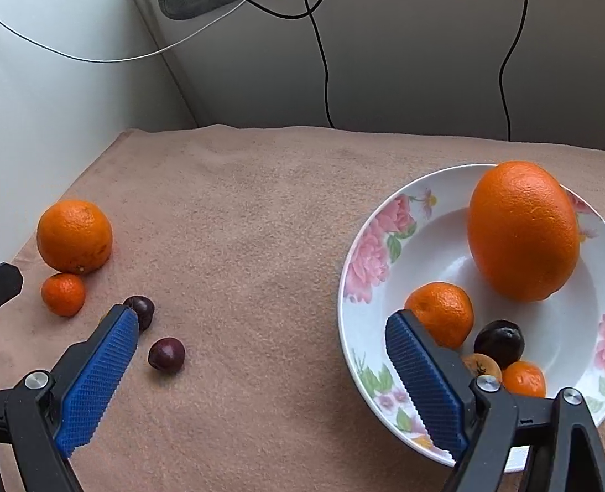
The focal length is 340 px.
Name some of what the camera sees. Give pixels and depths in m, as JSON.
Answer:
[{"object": "flowered white plate", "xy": [388, 223], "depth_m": 0.197}, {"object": "dark plum", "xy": [500, 342], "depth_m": 0.139}, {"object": "mandarin", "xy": [443, 311], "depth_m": 0.147}]

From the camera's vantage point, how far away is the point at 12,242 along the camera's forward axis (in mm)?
295

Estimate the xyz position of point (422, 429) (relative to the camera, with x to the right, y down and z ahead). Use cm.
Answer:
(5.4, 7.9, 12.5)

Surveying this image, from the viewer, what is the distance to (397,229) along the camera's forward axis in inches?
7.77

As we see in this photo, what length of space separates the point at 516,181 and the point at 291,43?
13.55 inches

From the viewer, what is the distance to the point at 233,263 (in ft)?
0.788

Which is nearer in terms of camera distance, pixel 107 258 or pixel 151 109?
pixel 107 258

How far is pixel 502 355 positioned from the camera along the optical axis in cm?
13.7

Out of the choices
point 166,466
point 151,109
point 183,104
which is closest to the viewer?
point 166,466

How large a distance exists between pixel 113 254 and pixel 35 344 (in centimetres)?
11.7

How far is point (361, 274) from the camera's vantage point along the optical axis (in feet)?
0.595

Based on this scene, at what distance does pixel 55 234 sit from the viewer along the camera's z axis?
226 millimetres

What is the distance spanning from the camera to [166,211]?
0.971 feet

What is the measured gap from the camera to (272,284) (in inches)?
8.75

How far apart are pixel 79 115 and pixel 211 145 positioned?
0.204 m

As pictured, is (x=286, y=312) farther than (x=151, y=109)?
No

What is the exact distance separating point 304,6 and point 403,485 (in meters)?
0.445

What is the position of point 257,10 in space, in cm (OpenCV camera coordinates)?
(-4.8, -29.3, 35.0)
